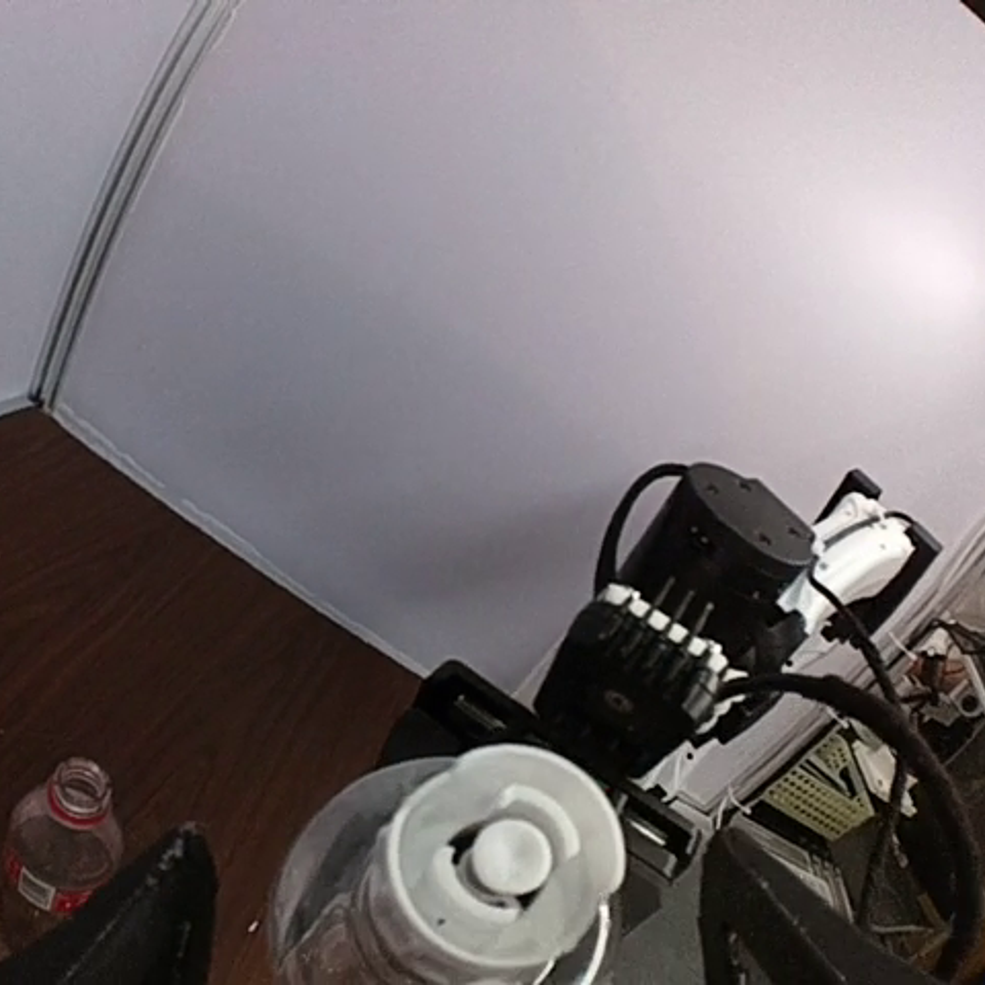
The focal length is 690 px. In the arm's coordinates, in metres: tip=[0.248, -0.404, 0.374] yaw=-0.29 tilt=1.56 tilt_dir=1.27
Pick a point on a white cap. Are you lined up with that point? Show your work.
White cap: pixel (485, 852)
Spot straight below the gripper: (459, 871)
Gap right in the picture ≈ -0.004 m
Gap up in the picture ≈ -0.007 m (as if seen from straight overhead; perspective puts the point's pixel above the landing spot)
Picture right, in the arm's axes = (cos(yaw), sin(yaw)) = (cos(-0.29), sin(-0.29)) = (0.958, -0.286)
Picture up, in the arm's axes = (-sin(yaw), cos(yaw)) = (0.286, 0.958)
Move = gap right × picture right + gap up × picture up = -0.004 × (0.958, -0.286) + (-0.007) × (0.286, 0.958) = (-0.006, -0.006) m
Target = tip + move = (0.248, -0.404) + (-0.006, -0.006) = (0.242, -0.410) m
Distance to move = √((-0.006)² + (-0.006)²) = 0.008 m
Lined up (within 0.02 m)? 0.008 < 0.02, so yes
